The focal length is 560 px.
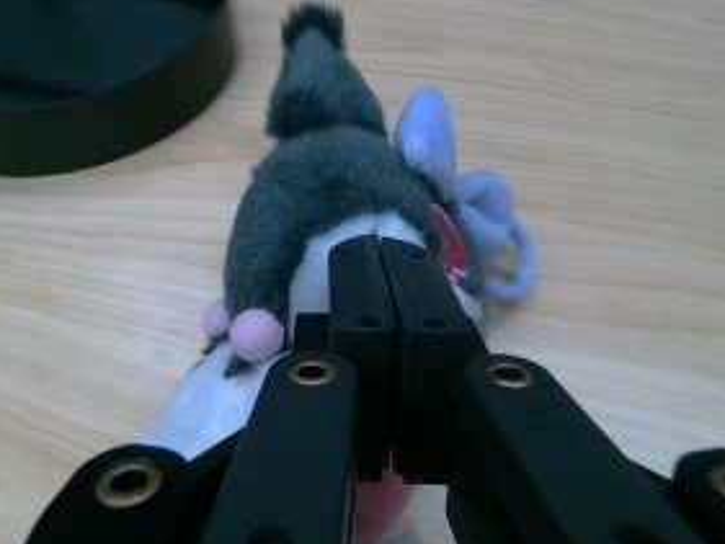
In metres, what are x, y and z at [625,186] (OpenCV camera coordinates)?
(0.094, -0.031, 0.206)

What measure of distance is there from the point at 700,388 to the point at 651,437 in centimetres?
2.2

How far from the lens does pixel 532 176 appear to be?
209 millimetres

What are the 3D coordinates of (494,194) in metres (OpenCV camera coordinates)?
(0.039, -0.023, 0.169)

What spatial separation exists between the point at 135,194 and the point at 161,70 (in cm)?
4.7

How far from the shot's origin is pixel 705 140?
0.222m

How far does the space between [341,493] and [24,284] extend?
16.4cm

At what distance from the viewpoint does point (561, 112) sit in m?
0.233

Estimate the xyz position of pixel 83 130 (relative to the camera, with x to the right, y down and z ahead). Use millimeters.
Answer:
(-101, -52, 197)

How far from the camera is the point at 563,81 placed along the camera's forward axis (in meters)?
0.246

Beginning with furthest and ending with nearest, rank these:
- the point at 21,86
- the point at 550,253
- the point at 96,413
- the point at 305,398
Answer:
the point at 21,86
the point at 550,253
the point at 96,413
the point at 305,398

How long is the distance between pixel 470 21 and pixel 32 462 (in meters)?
0.261

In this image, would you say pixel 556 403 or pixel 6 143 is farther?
pixel 6 143

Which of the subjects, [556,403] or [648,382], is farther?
[648,382]

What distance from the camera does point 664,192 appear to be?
0.204 metres

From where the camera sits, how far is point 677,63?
0.254 m

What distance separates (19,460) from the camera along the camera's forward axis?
14.1 cm

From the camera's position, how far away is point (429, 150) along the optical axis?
0.440 feet

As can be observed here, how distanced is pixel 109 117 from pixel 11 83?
0.087 metres

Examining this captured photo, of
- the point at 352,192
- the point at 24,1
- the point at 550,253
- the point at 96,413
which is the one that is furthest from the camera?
the point at 24,1

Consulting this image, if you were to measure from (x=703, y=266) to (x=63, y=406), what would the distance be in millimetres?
197

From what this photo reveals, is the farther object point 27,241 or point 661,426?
point 27,241

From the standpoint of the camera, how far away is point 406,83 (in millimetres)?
245
